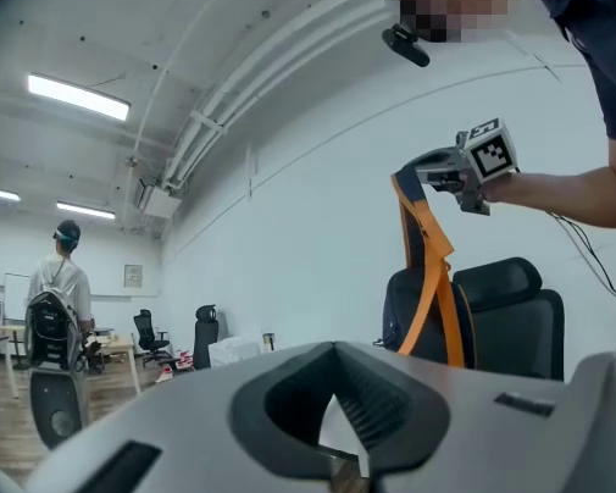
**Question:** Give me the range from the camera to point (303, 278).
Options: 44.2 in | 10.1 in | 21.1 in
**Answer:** 44.2 in

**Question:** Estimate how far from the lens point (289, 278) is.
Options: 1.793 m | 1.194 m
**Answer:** 1.194 m

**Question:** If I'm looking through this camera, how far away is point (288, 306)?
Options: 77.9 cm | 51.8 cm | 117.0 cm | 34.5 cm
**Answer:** 117.0 cm

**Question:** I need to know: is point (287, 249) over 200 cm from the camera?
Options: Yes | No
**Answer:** No

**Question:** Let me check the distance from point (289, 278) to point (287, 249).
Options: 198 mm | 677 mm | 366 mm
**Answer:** 198 mm

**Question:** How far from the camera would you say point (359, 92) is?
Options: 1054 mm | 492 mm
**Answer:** 1054 mm

